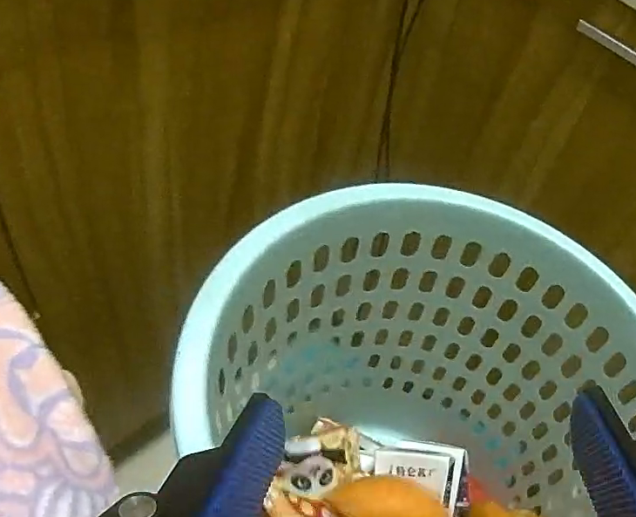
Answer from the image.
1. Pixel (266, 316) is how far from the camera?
295 millimetres
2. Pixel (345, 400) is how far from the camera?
433 millimetres
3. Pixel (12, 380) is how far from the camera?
154 millimetres
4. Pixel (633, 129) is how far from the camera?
415 millimetres
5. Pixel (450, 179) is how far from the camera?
605 millimetres
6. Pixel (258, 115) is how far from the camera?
529 millimetres
